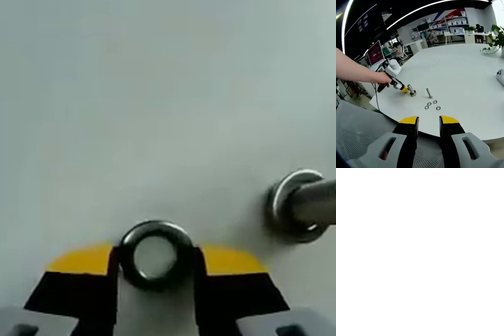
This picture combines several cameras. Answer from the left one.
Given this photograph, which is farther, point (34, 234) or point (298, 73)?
point (298, 73)

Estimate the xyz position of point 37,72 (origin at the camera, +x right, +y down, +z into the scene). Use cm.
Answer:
(-7.9, -5.6, 14.7)

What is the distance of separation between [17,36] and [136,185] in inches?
5.05

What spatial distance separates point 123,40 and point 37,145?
0.081 metres

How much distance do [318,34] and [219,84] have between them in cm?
9.5

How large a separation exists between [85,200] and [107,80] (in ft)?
0.223

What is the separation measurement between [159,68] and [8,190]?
0.111m

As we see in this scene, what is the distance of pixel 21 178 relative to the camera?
0.136 m

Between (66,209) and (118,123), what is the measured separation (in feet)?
0.175

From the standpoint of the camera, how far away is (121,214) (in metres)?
0.137

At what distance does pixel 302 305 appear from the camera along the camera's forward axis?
0.434 ft

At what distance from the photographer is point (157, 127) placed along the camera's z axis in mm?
145

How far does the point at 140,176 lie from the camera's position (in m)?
0.141

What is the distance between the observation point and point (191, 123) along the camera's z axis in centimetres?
14.6

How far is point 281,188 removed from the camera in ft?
0.430

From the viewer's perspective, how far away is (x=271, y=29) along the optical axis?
161 millimetres

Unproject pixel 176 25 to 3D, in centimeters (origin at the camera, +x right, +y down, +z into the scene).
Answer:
(0.6, -8.9, 15.7)

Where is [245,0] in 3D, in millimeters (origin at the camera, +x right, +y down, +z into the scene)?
(57, -116, 165)

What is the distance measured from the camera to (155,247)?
0.430ft
